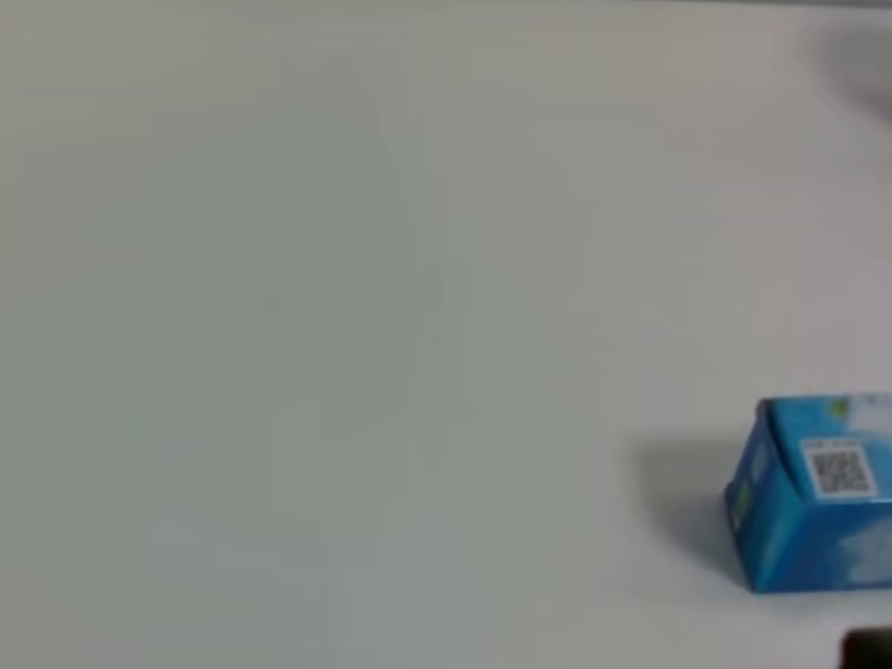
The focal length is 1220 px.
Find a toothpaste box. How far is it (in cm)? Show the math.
Pixel: (824, 489)
Edges: (822, 396), (822, 589)
Size in pixels = 589 - 396 = 193 px
True size ≈ 6.3 cm
Depth = focal length * true size / size in pixels = 1220 * 6.3 / 193 = 39.8 cm
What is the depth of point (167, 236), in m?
0.528
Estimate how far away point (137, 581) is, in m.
0.415
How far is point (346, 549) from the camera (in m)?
0.421
